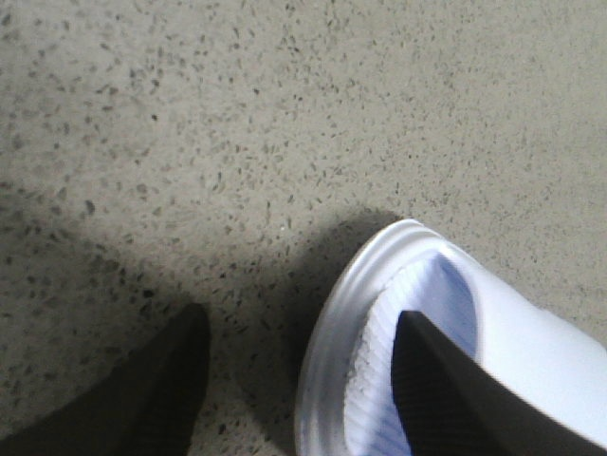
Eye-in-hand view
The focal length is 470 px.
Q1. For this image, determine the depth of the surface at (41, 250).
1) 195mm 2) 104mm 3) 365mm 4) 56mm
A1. 2)

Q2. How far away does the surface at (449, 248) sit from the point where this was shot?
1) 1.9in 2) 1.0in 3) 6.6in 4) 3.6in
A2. 3)

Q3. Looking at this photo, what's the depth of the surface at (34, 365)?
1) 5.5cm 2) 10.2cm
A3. 2)

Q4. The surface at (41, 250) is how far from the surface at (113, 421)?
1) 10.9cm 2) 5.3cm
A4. 2)

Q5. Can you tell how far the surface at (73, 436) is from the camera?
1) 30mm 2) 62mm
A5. 2)

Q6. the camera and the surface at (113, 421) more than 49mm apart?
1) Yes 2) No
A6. 1)

